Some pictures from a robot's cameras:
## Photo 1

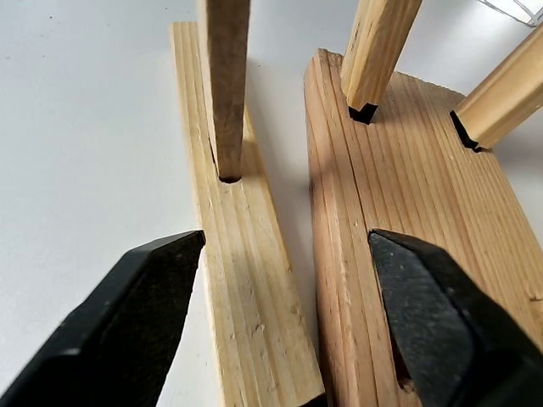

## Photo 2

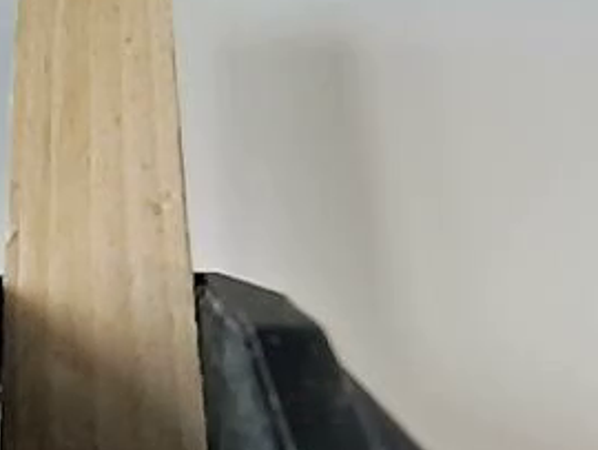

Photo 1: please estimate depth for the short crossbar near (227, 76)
around 0.084 meters
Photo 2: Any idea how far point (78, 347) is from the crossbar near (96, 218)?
around 0.020 meters
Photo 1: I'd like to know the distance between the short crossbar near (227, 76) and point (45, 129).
around 0.108 meters
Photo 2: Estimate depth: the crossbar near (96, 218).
around 0.096 meters
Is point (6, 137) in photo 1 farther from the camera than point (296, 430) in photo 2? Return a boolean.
true
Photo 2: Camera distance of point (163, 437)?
around 0.085 meters
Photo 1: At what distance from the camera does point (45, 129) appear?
around 0.127 meters
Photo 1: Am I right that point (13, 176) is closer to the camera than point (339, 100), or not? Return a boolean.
true
